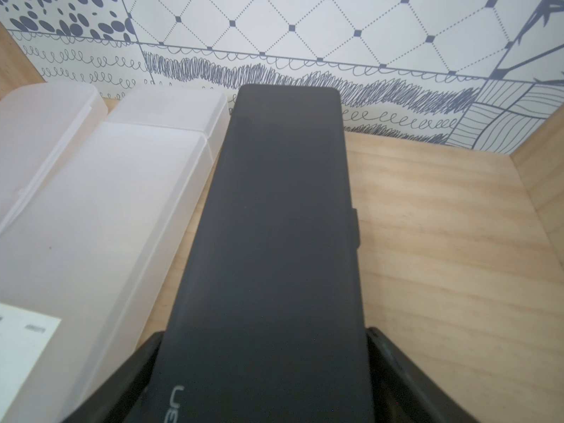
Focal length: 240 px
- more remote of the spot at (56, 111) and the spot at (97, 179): The spot at (56, 111).
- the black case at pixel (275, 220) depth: 102 mm.
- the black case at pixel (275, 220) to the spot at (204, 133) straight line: 71 mm.
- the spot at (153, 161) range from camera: 121 mm.
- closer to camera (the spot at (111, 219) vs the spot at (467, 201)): The spot at (111, 219).
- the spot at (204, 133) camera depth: 135 mm.
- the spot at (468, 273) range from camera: 124 mm.
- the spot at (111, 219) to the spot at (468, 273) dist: 170 mm.
